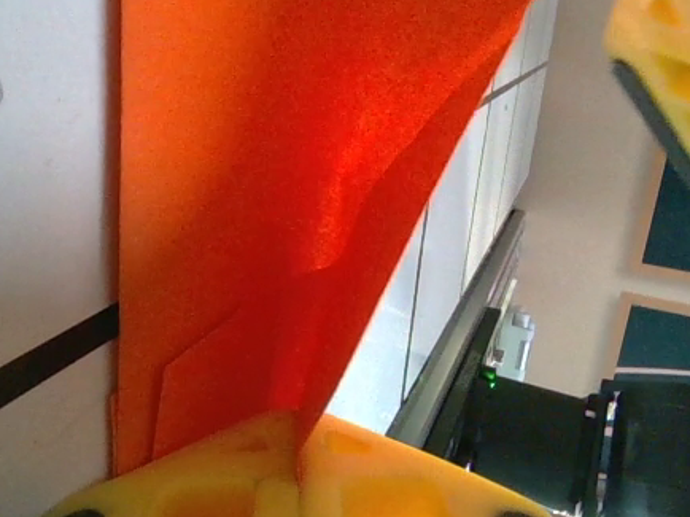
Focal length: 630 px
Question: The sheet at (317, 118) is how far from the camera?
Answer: About 8.9 centimeters.

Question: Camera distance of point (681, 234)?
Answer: About 60.6 centimeters.

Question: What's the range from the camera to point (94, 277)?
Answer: About 6.2 centimeters.

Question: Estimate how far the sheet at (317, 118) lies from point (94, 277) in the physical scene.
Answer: About 4.1 centimeters.

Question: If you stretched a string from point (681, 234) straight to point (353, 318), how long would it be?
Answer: About 59.5 centimeters.

